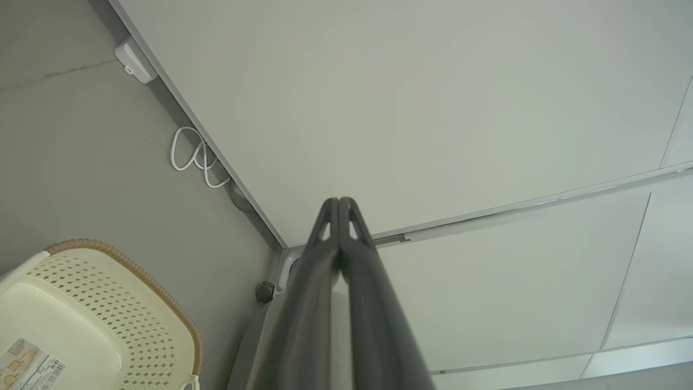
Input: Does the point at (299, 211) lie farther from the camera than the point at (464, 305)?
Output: no
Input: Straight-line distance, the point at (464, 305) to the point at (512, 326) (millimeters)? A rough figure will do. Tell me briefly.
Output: Estimated: 313 mm.
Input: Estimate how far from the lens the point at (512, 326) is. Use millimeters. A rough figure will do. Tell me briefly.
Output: Close to 1216 mm.
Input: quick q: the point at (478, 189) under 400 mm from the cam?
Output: no
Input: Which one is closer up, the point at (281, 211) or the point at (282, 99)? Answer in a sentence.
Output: That would be the point at (282, 99).
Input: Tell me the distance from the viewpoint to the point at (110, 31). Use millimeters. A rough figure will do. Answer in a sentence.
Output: Its depth is about 585 mm.
